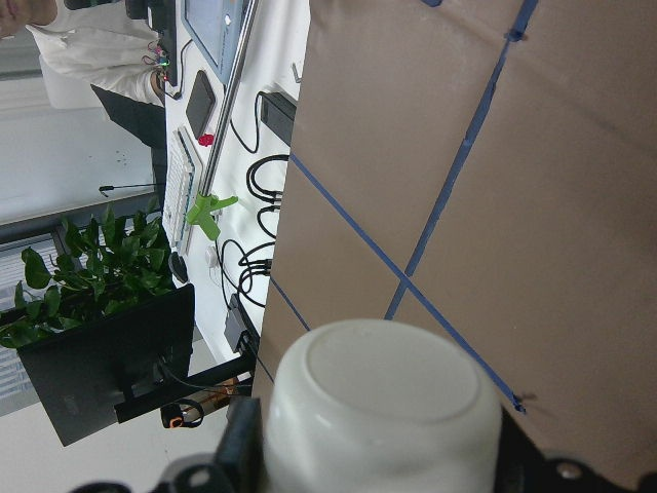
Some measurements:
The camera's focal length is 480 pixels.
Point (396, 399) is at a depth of 10.9 cm.
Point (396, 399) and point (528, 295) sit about 30.3 cm from each other.
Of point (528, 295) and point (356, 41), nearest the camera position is point (528, 295).
